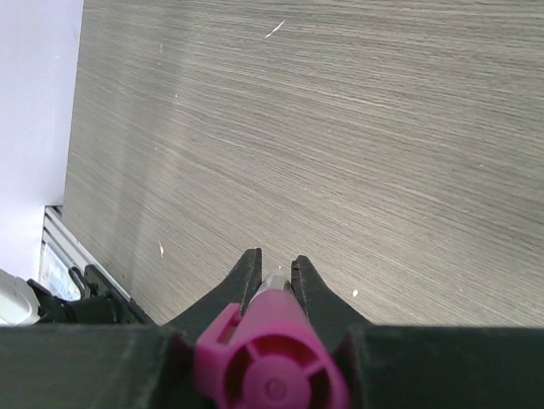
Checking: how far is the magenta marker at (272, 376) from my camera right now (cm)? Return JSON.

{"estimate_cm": 5.0}

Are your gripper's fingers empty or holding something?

Holding something

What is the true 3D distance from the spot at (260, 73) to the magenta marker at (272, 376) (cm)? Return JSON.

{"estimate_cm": 35.2}

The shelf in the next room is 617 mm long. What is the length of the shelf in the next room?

The shelf in the next room is 617 mm long.

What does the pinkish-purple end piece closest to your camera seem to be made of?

Plastic

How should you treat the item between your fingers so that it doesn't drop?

Keep a steady, firm grip

